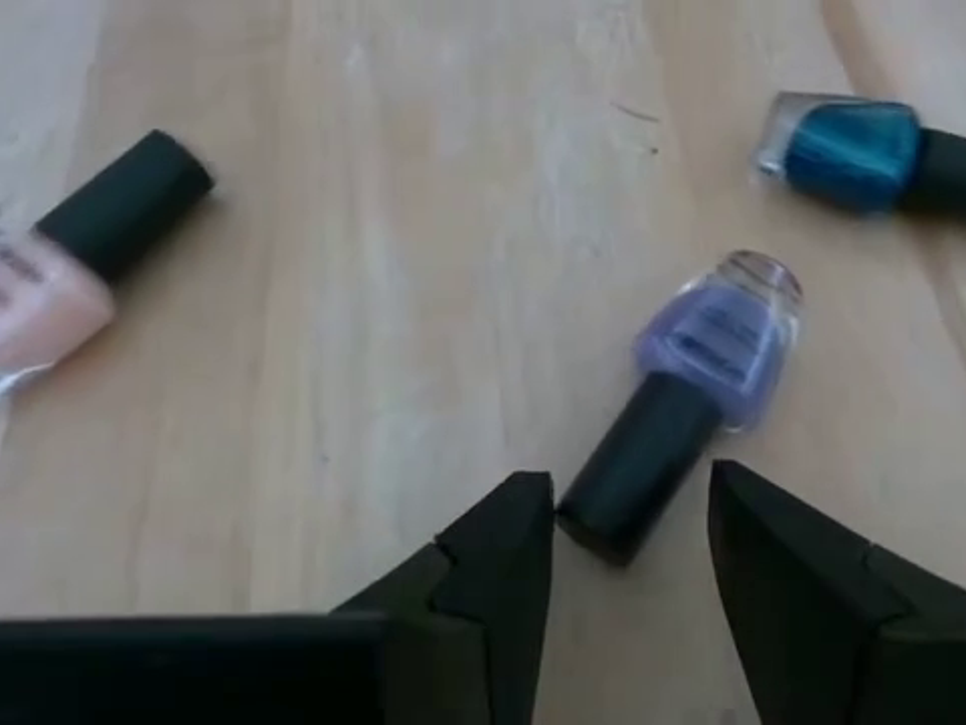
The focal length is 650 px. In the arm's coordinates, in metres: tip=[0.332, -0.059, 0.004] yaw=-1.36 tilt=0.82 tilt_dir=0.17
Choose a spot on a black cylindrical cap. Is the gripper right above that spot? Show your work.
Black cylindrical cap: pixel (626, 484)
Spot straight below the gripper: (627, 483)
Offset right in the image ≈ -0.001 m
Offset up in the image ≈ -0.001 m
Image right, in the arm's axes = (cos(yaw), sin(yaw)) = (cos(-1.36), sin(-1.36)) = (0.209, -0.978)
Image up, in the arm's axes = (-sin(yaw), cos(yaw)) = (0.978, 0.209)
Move = offset right × image right + offset up × image up = -0.001 × (0.209, -0.978) + (-0.001) × (0.978, 0.209) = (-0.001, 0.001) m
New position = tip + move = (0.332, -0.059) + (-0.001, 0.001) = (0.331, -0.058) m
Length of the move = √((-0.001)² + 0.001²) = 0.001 m
Lined up (within 0.02 m)? 0.001 < 0.02, so yes
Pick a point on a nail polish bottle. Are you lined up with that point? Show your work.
Nail polish bottle: pixel (23, 305)
Spot straight below the gripper: (627, 483)
Offset right in the image ≈ -0.109 m
Offset up in the image ≈ 0.030 m
Image right, in the arm's axes = (cos(yaw), sin(yaw)) = (cos(-1.36), sin(-1.36)) = (0.209, -0.978)
Image up, in the arm's axes = (-sin(yaw), cos(yaw)) = (0.978, 0.209)
Move = offset right × image right + offset up × image up = -0.109 × (0.209, -0.978) + 0.030 × (0.978, 0.209) = (0.007, 0.113) m
New position = tip + move = (0.332, -0.059) + (0.007, 0.113) = (0.339, 0.054) m
Length of the move = √(0.007² + 0.113²) = 0.113 m
Lined up (within 0.02 m)? 0.113 ≥ 0.02, so no
